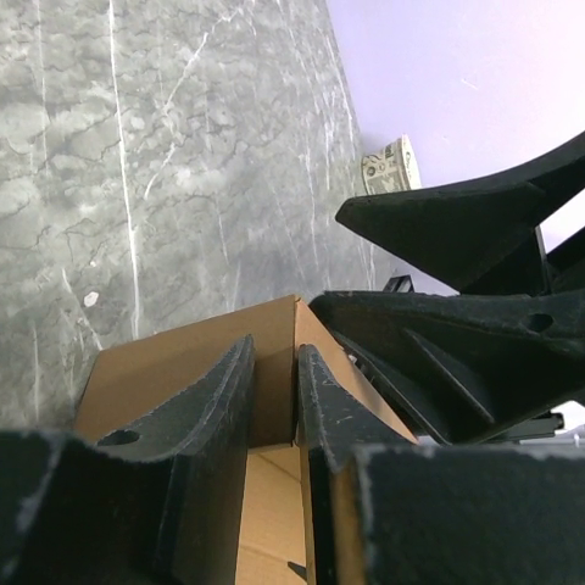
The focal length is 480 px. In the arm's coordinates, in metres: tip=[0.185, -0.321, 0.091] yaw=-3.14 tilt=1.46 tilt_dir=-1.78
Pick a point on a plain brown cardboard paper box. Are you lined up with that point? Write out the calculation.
Plain brown cardboard paper box: at (139, 374)
Going straight down, the gripper lands at: (164, 369)
Gap right in the picture ≈ -0.001 m
Gap up in the picture ≈ 0.000 m
Picture right, in the arm's axes = (cos(yaw), sin(yaw)) = (cos(-3.14), sin(-3.14)) = (-1.000, -0.002)
Picture up, in the arm's axes = (-sin(yaw), cos(yaw)) = (0.002, -1.000)
Move = gap right * picture right + gap up * picture up = -0.001 * (-1.000, -0.002) + 0.000 * (0.002, -1.000) = (0.001, 0.000) m
Goal = tip + move = (0.185, -0.321) + (0.001, 0.000) = (0.186, -0.321) m
Length of the move = sqrt(0.001^2 + 0.000^2) = 0.001 m
Lined up (within 0.02 m)? 0.001 < 0.02, so yes
